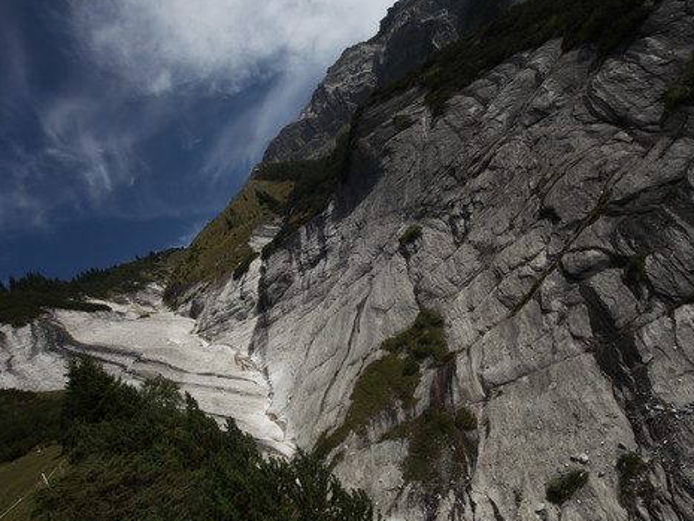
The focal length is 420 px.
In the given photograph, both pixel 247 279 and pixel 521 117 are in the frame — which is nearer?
pixel 521 117

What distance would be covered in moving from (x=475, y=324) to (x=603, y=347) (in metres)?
9.26

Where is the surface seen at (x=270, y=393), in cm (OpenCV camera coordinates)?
(-859, 1510, 4765)

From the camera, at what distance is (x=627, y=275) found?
2109 centimetres

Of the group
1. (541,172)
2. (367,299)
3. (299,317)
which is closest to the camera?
(541,172)

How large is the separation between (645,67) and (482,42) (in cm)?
2667

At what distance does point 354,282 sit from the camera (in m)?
47.8

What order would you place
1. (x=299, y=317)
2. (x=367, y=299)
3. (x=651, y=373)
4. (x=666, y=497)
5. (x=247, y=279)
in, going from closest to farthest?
(x=666, y=497) < (x=651, y=373) < (x=367, y=299) < (x=299, y=317) < (x=247, y=279)

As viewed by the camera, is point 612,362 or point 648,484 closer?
point 648,484

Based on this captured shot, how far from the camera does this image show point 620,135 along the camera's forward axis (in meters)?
27.5

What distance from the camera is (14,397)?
60.3m

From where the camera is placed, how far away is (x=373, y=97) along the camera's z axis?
200 ft

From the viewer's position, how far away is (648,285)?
65.4ft

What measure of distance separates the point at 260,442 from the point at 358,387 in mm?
10662

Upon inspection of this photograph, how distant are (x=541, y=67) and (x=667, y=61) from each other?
495 inches

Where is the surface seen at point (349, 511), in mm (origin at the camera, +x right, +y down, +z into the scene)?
(117, 8877, 14680)

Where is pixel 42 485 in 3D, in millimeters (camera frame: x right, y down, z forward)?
(-18515, 13753, 26033)

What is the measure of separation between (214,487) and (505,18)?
5643cm

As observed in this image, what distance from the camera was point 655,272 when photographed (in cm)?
1994

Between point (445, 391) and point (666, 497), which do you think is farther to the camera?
point (445, 391)

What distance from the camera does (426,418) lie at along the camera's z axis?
25916mm

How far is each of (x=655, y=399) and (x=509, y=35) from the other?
4353cm

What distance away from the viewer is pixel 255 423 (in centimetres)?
4117
